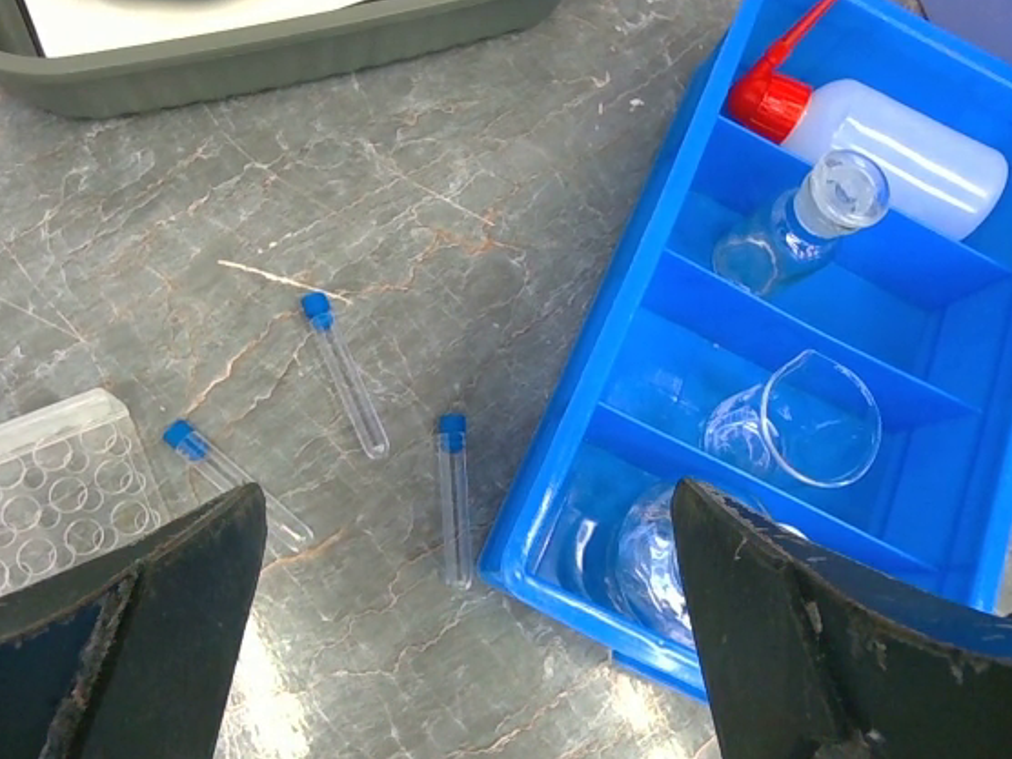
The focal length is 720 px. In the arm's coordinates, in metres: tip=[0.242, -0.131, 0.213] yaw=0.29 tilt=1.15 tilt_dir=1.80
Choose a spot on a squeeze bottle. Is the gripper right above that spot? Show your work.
Squeeze bottle: at (949, 177)
Spot straight below the gripper: (410, 559)
Error right in the image ≈ 0.276 m
Error up in the image ≈ 0.196 m
Image right, in the arm's axes = (cos(yaw), sin(yaw)) = (cos(0.29), sin(0.29)) = (0.958, 0.286)
Image up, in the arm's axes = (-sin(yaw), cos(yaw)) = (-0.286, 0.958)
Move = error right × image right + error up × image up = 0.276 × (0.958, 0.286) + 0.196 × (-0.286, 0.958) = (0.208, 0.267) m
Target = tip + move = (0.242, -0.131) + (0.208, 0.267) = (0.450, 0.136) m
Distance to move = √(0.208² + 0.267²) = 0.338 m
Lined up (within 0.02 m)? 0.338 ≥ 0.02, so no
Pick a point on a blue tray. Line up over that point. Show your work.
Blue tray: at (932, 317)
Spot straight below the gripper: (410, 559)
Error right in the image ≈ 0.296 m
Error up in the image ≈ 0.138 m
Image right, in the arm's axes = (cos(yaw), sin(yaw)) = (cos(0.29), sin(0.29)) = (0.958, 0.286)
Image up, in the arm's axes = (-sin(yaw), cos(yaw)) = (-0.286, 0.958)
Move = error right × image right + error up × image up = 0.296 × (0.958, 0.286) + 0.138 × (-0.286, 0.958) = (0.244, 0.217) m
Target = tip + move = (0.242, -0.131) + (0.244, 0.217) = (0.486, 0.086) m
Distance to move = √(0.244² + 0.217²) = 0.327 m
Lined up already (within 0.02 m)? 0.327 ≥ 0.02, so no
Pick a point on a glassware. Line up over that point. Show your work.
Glassware: at (787, 241)
Spot straight below the gripper: (410, 559)
Error right in the image ≈ 0.176 m
Error up in the image ≈ 0.150 m
Image right, in the arm's axes = (cos(yaw), sin(yaw)) = (cos(0.29), sin(0.29)) = (0.958, 0.286)
Image up, in the arm's axes = (-sin(yaw), cos(yaw)) = (-0.286, 0.958)
Move = error right × image right + error up × image up = 0.176 × (0.958, 0.286) + 0.150 × (-0.286, 0.958) = (0.126, 0.194) m
Target = tip + move = (0.242, -0.131) + (0.126, 0.194) = (0.368, 0.063) m
Distance to move = √(0.126² + 0.194²) = 0.231 m
Lined up already (within 0.02 m)? 0.231 ≥ 0.02, so no
